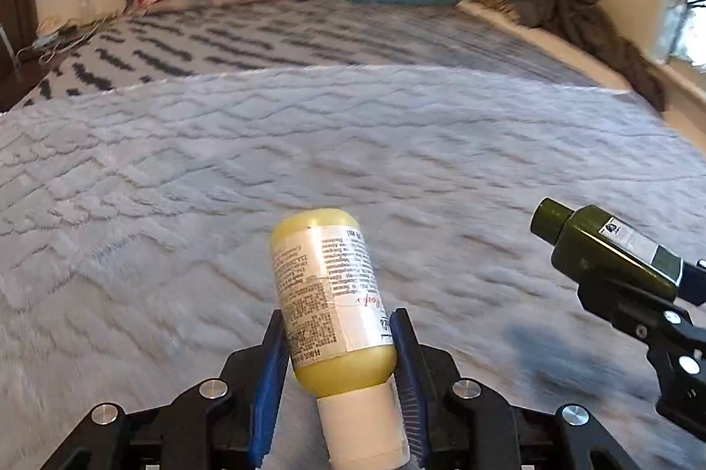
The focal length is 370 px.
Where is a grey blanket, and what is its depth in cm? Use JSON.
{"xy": [162, 232], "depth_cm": 25.7}
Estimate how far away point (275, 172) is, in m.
0.328
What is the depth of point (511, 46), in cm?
91.0
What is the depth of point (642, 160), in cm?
43.2
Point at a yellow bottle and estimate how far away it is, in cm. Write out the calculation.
Pixel: (329, 297)
Opposite edges: (290, 354), (390, 331)
Apparent span = √((390 − 290)² + (354 − 331)²) = 103 px
Real span ≈ 2.9 cm
Distance = focal length × real span ÷ apparent span = 370 × 2.9 ÷ 103 = 10.4 cm
